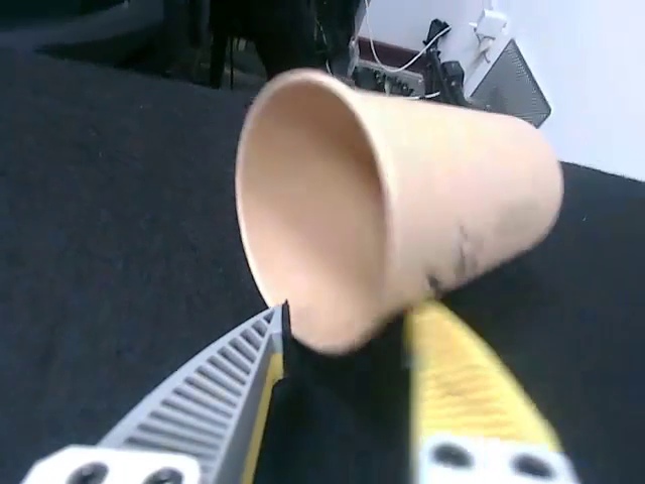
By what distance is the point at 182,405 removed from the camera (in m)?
0.09

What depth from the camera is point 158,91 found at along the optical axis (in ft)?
0.61

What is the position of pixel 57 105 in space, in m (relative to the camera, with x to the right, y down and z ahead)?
(-0.092, -0.048, 0.168)

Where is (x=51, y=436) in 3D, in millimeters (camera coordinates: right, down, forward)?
(-63, 48, 111)

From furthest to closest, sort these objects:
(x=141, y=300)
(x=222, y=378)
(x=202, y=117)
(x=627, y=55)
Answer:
(x=627, y=55) > (x=202, y=117) > (x=141, y=300) > (x=222, y=378)

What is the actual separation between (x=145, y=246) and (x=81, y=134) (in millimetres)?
52

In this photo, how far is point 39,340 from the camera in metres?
0.12

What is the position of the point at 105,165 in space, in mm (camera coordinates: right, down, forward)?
(-71, -24, 158)

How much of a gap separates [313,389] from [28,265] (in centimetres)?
9.0

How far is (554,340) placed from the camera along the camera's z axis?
171 mm

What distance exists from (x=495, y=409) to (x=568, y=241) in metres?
0.15

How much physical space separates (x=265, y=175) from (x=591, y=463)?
0.454ft

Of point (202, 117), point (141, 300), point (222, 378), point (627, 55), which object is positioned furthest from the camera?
point (627, 55)

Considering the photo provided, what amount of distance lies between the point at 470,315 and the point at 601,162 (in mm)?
832

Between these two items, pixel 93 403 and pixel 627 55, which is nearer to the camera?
pixel 93 403

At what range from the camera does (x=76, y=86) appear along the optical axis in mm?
176

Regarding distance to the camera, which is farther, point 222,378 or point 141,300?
point 141,300

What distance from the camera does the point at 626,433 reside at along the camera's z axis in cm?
15.5

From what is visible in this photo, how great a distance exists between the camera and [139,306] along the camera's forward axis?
5.26 inches

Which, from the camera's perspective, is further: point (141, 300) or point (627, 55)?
point (627, 55)

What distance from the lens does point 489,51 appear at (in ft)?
4.33

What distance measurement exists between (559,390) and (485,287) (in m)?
0.04

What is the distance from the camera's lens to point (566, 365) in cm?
16.4
